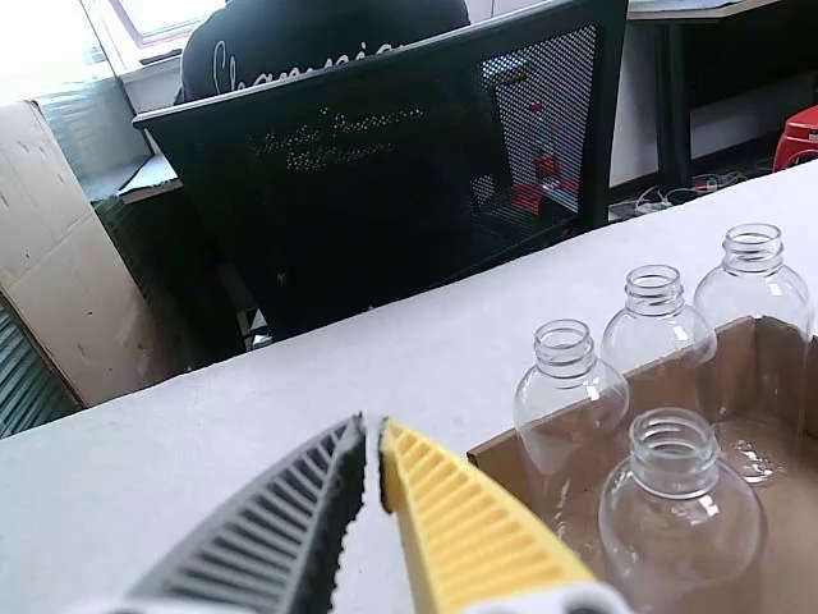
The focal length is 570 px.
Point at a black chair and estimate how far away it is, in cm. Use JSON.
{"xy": [384, 168], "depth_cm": 66.7}
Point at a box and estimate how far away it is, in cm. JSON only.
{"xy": [513, 449], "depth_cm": 26.7}
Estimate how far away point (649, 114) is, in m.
2.429
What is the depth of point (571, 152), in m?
0.723
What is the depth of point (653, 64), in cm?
232.7
